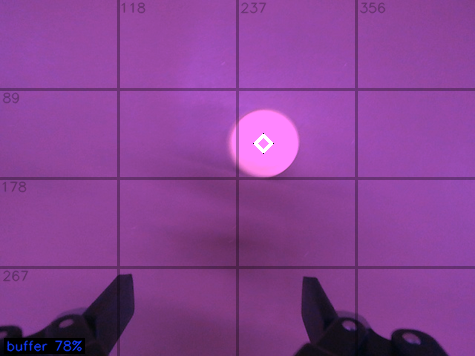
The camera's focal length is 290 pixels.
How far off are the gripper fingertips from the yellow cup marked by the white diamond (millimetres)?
118 mm
